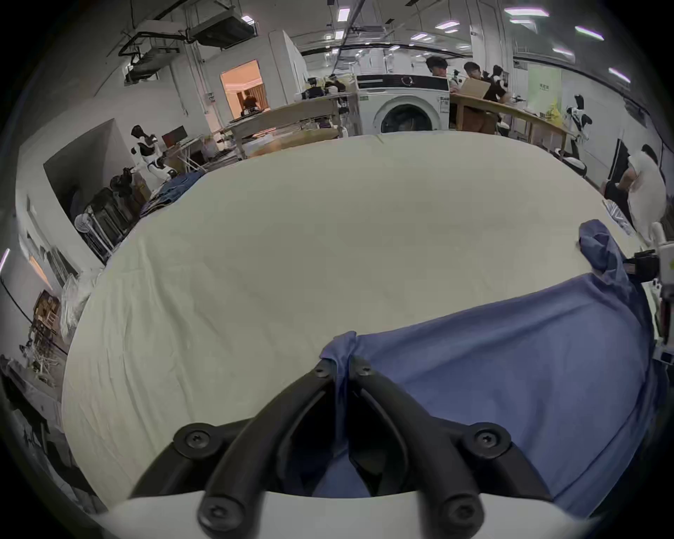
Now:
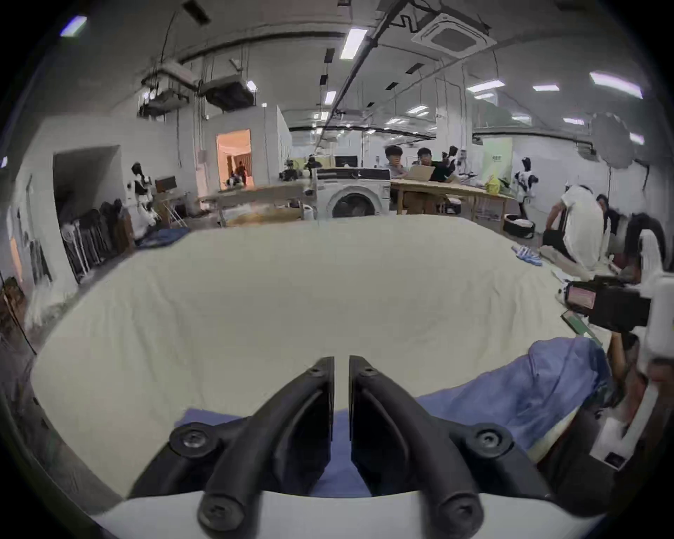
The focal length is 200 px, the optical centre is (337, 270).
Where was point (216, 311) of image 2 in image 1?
[257, 335]
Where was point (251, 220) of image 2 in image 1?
[276, 148]
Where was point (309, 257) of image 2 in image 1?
[401, 186]
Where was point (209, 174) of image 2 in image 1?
[220, 112]
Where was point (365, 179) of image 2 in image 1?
[418, 88]
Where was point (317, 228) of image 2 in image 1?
[381, 143]
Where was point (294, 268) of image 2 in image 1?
[388, 210]
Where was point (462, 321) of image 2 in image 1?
out of view
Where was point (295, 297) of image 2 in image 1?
[424, 283]
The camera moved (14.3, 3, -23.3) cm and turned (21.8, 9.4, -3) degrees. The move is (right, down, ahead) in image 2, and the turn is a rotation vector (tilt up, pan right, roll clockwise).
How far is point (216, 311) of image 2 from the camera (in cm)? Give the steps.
Match in image 1: (257, 335)
Lens distortion: too large to triangulate
Depth by eye ≈ 35.8 cm
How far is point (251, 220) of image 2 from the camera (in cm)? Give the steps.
Match in image 1: (276, 148)
Lens distortion: too large to triangulate
Depth by eye ≈ 168.3 cm
